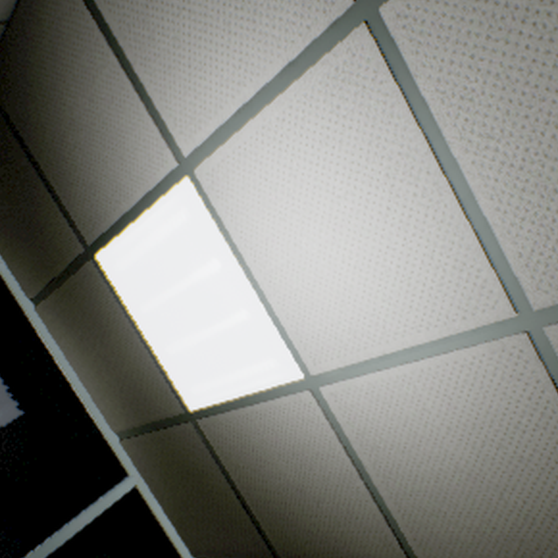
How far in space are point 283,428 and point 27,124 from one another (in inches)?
75.3

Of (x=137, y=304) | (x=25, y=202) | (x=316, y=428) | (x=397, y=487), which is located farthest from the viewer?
(x=25, y=202)

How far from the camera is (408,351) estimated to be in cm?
215

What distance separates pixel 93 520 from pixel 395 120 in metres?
3.13

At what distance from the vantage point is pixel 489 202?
5.69 ft

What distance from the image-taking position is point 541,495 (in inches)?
79.1

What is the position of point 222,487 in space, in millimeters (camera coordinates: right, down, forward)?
(-316, 1177, 3369)

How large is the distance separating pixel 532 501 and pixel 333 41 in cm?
163

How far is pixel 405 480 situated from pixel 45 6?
2.41 metres

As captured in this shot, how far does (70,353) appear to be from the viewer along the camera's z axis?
3.87 m

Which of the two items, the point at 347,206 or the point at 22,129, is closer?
the point at 347,206

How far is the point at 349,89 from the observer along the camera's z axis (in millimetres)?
1880

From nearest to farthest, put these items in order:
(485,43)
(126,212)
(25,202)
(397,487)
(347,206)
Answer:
(485,43) → (347,206) → (397,487) → (126,212) → (25,202)

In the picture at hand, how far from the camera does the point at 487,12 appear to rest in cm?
155

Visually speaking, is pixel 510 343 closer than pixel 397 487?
Yes

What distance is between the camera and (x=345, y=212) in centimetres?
207

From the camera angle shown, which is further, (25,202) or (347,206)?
(25,202)

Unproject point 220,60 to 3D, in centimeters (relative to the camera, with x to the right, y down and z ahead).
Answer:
(-20, -73, 215)

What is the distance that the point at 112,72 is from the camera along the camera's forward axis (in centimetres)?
253

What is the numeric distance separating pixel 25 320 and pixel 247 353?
1879 millimetres

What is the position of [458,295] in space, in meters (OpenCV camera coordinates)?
(0.56, 0.06, 1.91)

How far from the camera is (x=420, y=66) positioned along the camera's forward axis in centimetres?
171

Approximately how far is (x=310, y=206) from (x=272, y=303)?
0.49 metres
